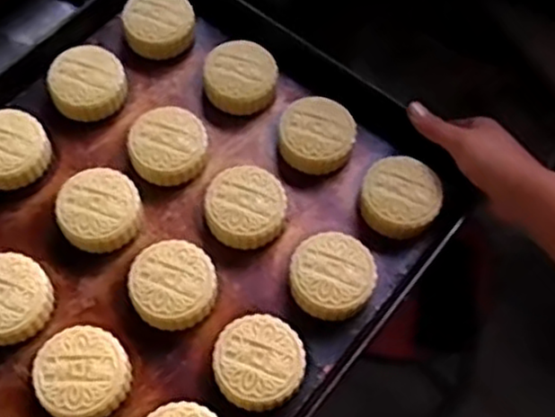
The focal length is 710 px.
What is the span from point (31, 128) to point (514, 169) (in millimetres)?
395

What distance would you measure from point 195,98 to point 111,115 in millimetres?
77

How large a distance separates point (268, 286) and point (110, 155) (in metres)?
0.18

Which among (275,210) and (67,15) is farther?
(67,15)

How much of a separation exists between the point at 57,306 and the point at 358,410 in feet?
2.22

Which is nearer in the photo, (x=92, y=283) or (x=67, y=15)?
(x=92, y=283)

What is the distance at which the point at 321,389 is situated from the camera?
534 millimetres

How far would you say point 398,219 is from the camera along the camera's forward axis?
0.58 meters

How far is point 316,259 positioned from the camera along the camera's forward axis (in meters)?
0.56

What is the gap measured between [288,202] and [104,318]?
7.01 inches

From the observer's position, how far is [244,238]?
57.4cm

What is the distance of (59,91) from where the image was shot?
0.62m

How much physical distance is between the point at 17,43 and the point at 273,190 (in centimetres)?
30.7

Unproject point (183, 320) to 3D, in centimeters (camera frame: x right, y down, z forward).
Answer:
(-7.1, 8.5, 54.1)

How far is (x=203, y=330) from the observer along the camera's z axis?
558 millimetres

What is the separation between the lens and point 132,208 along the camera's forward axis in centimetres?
57.7

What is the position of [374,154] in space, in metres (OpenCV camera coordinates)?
(0.086, -0.048, 0.636)

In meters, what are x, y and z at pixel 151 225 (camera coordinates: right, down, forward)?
(-0.106, 0.014, 0.600)

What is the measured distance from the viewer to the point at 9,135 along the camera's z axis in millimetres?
597

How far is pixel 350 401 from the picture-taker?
43.60 inches

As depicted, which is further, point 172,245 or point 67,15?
point 67,15

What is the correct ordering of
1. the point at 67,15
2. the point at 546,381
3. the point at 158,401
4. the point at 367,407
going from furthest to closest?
the point at 546,381
the point at 367,407
the point at 67,15
the point at 158,401

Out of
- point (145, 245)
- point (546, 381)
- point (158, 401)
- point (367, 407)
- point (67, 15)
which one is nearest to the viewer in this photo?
point (158, 401)
